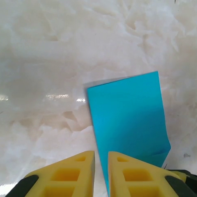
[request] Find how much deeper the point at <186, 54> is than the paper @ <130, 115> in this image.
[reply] ~3.1 cm
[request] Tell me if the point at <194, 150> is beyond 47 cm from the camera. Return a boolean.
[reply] False
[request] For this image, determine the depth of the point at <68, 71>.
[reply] ~14.7 cm
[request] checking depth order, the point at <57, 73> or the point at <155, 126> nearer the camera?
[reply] The point at <57, 73>
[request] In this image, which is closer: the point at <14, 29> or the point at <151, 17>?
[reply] The point at <14, 29>
